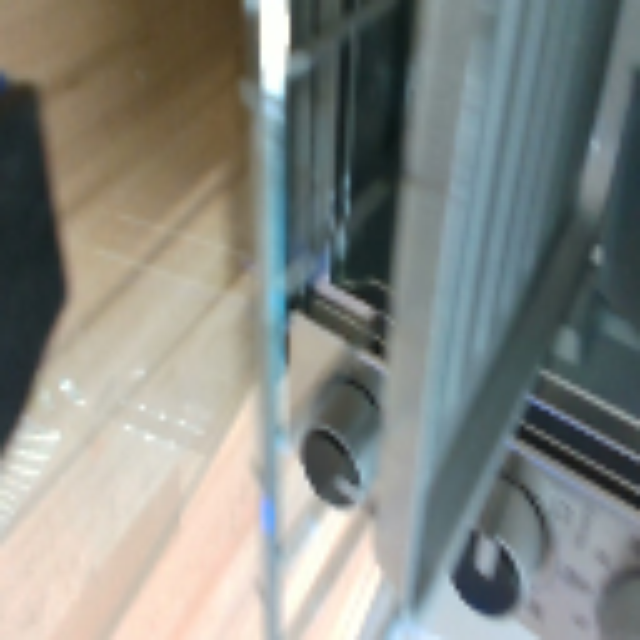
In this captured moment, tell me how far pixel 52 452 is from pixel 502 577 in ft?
0.527

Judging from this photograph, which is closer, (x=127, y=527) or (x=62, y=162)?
(x=62, y=162)

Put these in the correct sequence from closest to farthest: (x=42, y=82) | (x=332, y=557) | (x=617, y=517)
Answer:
1. (x=42, y=82)
2. (x=617, y=517)
3. (x=332, y=557)

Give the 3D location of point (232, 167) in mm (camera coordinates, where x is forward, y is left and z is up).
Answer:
(235, 34, 43)

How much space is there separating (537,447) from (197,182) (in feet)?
0.470

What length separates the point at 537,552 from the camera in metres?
0.232

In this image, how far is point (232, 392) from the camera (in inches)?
10.85

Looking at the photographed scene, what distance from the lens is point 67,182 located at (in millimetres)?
171

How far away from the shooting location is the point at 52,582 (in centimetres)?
20.3

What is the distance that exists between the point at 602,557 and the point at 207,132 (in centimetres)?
18.3

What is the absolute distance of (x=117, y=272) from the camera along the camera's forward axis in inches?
7.69

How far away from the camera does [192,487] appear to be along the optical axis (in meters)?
0.265

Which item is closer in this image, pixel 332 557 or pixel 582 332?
pixel 582 332

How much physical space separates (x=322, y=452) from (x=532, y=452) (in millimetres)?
81

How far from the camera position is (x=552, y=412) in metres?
0.229

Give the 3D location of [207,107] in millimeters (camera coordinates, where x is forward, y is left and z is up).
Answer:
(215, 39, 55)

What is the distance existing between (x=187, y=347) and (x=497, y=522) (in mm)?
127

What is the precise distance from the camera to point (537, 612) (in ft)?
0.815

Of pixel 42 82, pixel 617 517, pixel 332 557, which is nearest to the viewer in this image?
pixel 42 82

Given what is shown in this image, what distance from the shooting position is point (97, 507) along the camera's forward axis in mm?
214

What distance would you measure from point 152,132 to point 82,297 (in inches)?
1.73

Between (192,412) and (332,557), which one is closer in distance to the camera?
(192,412)

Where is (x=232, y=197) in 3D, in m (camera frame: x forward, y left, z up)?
(0.240, 0.034, 0.035)
